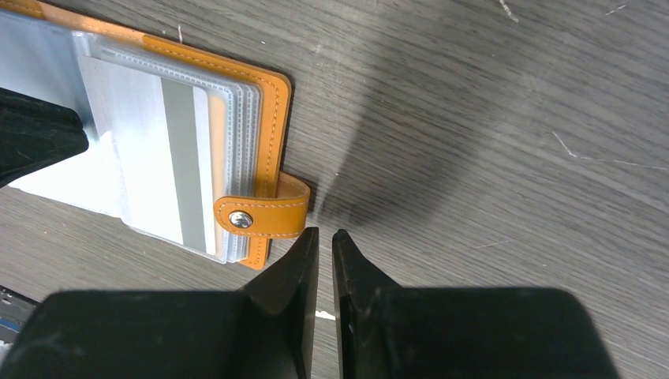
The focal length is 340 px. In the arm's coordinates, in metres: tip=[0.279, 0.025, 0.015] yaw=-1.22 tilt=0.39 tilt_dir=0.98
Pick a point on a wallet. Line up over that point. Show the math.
Wallet: pixel (180, 108)
Where the gripper would land: (327, 225)
Offset right in the image ≈ -0.053 m
Offset up in the image ≈ 0.054 m
Image right, in the arm's axes = (cos(yaw), sin(yaw)) = (cos(-1.22), sin(-1.22)) = (0.344, -0.939)
Image up, in the arm's axes = (-sin(yaw), cos(yaw)) = (0.939, 0.344)
Move = offset right · image right + offset up · image up = -0.053 · (0.344, -0.939) + 0.054 · (0.939, 0.344) = (0.032, 0.068) m
Target = tip + move = (0.279, 0.025) + (0.032, 0.068) = (0.311, 0.093) m
Length of the move = √(0.032² + 0.068²) = 0.075 m
Lined up already (within 0.02 m)? 0.075 ≥ 0.02, so no
